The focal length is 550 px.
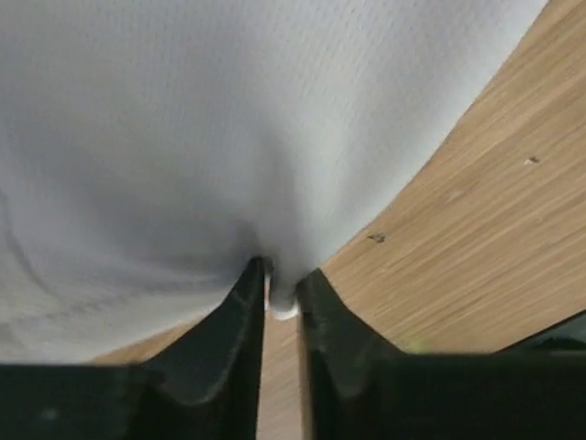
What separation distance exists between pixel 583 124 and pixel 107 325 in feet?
0.447

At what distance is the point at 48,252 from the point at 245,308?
0.157ft

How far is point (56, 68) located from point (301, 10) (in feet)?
0.124

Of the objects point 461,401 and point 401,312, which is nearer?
point 461,401

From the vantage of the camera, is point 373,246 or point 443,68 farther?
point 373,246

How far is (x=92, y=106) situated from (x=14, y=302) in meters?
0.069

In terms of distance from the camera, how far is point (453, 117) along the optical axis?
0.366ft

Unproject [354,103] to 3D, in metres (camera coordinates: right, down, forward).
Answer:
(0.012, -0.022, 0.102)

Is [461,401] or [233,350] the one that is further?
[233,350]

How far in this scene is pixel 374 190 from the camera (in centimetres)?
12.9

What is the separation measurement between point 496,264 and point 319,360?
0.464 ft

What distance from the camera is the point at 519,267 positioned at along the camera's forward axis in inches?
8.49

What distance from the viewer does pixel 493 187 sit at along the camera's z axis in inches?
5.89

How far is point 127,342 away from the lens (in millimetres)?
167

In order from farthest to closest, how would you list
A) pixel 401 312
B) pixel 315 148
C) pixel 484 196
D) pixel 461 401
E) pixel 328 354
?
pixel 401 312 → pixel 484 196 → pixel 315 148 → pixel 328 354 → pixel 461 401

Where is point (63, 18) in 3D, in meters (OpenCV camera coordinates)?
(-0.032, -0.028, 0.075)

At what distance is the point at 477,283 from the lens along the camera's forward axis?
218 millimetres

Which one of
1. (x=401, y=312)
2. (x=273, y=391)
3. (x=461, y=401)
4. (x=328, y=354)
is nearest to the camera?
(x=461, y=401)

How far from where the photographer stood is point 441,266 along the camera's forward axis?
0.192 m

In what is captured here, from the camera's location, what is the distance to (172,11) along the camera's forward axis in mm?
78

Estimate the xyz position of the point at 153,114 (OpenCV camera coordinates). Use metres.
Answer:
(-0.024, -0.018, 0.094)

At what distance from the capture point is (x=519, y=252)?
0.200m

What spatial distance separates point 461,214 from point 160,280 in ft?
0.283
